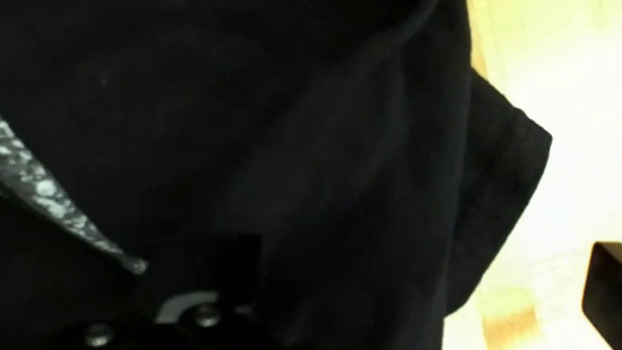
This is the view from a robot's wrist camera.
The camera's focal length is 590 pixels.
How far do you reckon the black shirt near (288, 83) is from the spot at (57, 128)?
Roughly 6.6 centimeters.
What depth would a depth sensor at the camera report for the black shirt near (288, 83)?
Roughly 17.8 centimeters.
Give me the depth of the spot at (312, 64).
Roughly 17.8 centimeters.
From where this photo was taken, how far away is the spot at (57, 128)?
Roughly 16.6 centimeters.
dist the spot at (421, 211) to the spot at (409, 227)?
Roughly 0.6 centimeters.
Depth of the spot at (460, 249) from the viewer?
Roughly 19.2 centimeters.
What's the range from the camera to the spot at (83, 121)?
Roughly 16.7 centimeters.
